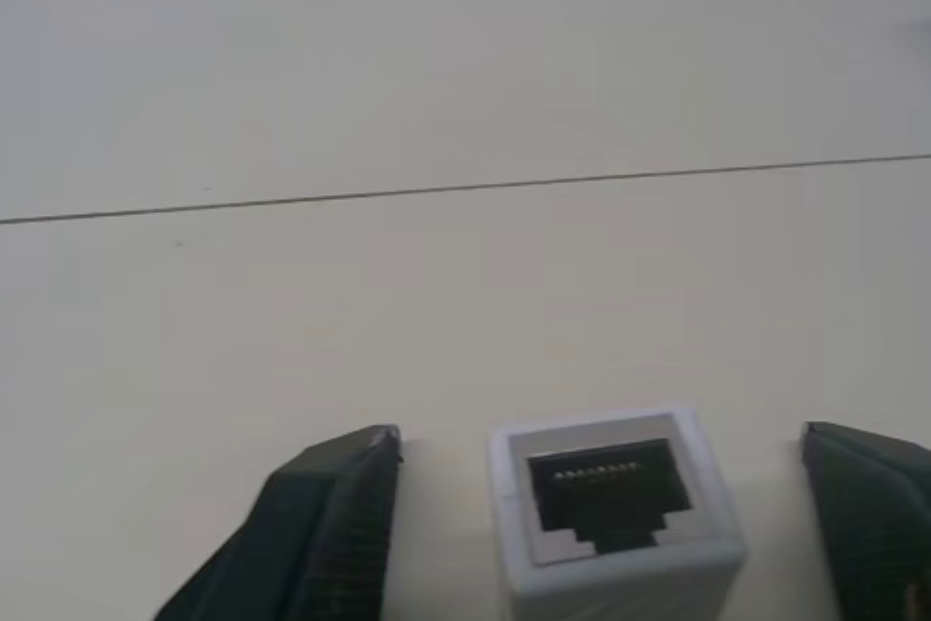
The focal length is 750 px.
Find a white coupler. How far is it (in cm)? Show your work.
Pixel: (614, 559)
Edges: (502, 582), (741, 557)
Apparent size = sqrt((741 - 502)^2 + (582 - 557)^2) = 240 px
Real size: about 2.2 cm
Depth = focal length * real size / apparent size = 750 * 2.2 / 240 = 6.9 cm
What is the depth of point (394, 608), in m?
0.088
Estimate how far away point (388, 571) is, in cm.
9.0
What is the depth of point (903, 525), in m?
0.074
